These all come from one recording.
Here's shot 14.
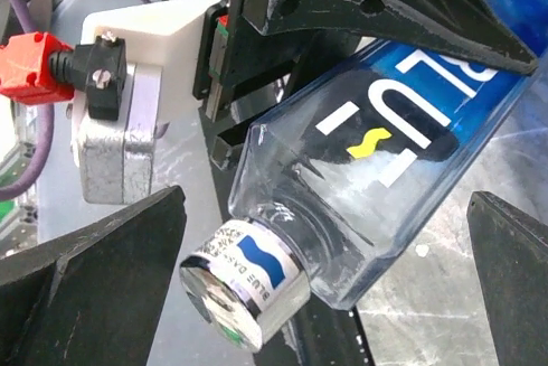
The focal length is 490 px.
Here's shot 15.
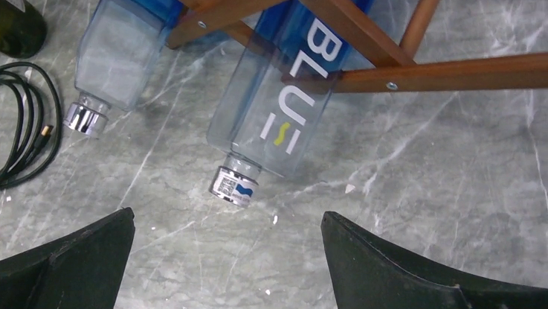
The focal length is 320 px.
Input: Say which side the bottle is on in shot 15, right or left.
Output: left
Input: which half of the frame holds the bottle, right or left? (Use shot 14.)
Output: right
